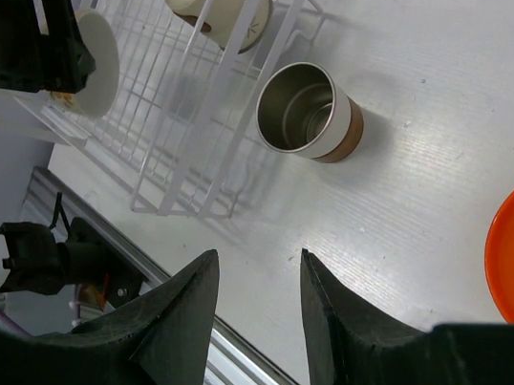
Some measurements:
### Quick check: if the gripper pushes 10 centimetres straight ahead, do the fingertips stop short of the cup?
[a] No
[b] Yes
b

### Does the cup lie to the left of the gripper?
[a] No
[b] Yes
a

